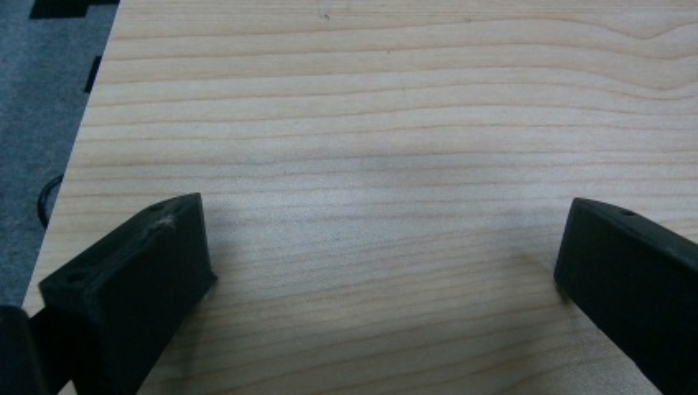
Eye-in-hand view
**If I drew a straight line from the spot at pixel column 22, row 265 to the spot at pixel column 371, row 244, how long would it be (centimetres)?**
83.3 centimetres.

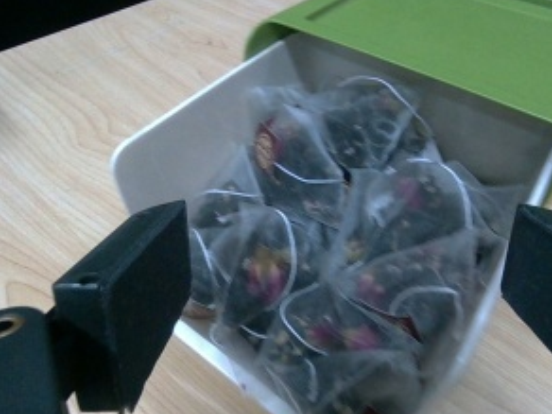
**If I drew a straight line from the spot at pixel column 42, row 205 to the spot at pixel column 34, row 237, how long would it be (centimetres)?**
2.8 centimetres.

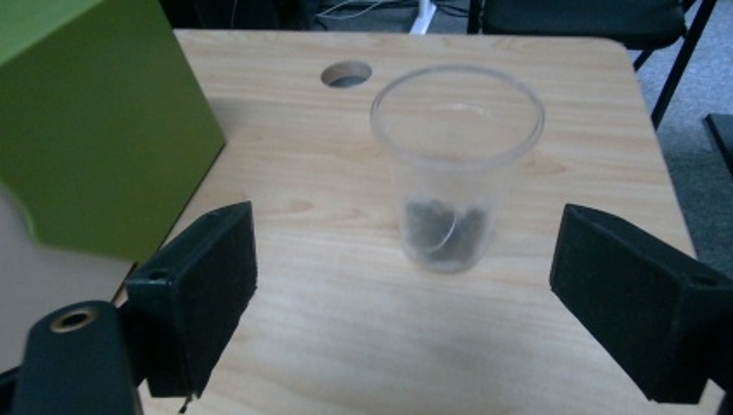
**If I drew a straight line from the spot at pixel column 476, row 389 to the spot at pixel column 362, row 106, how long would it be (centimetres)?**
23.6 centimetres.

